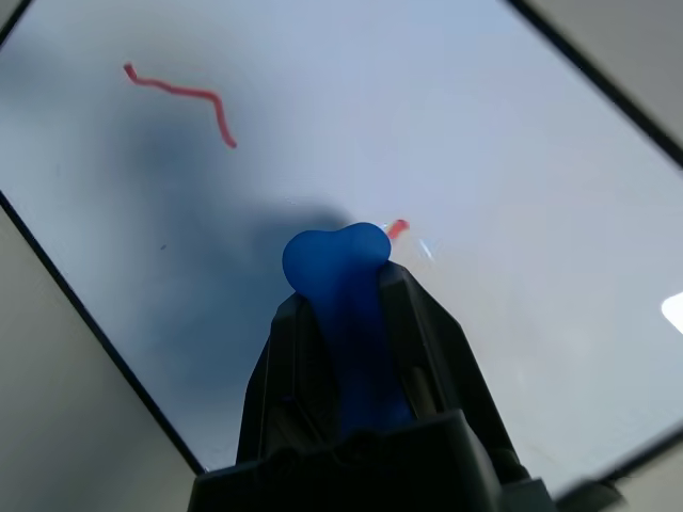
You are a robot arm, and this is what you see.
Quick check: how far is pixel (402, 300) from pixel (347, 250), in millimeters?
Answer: 27 mm
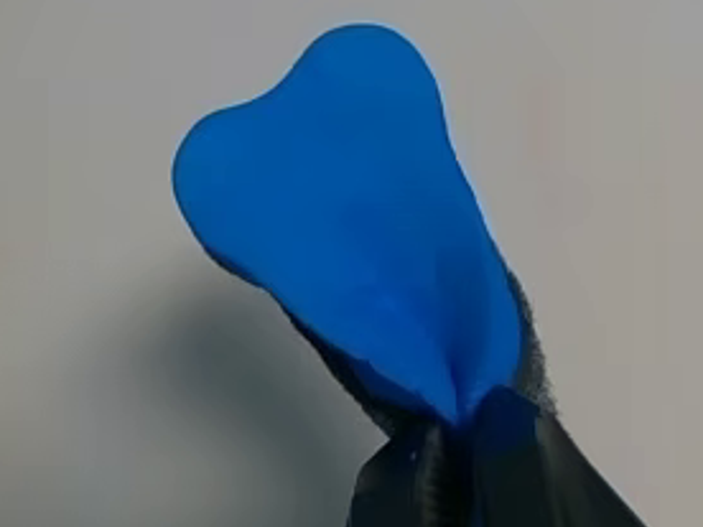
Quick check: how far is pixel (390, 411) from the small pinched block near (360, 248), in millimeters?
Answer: 21 mm
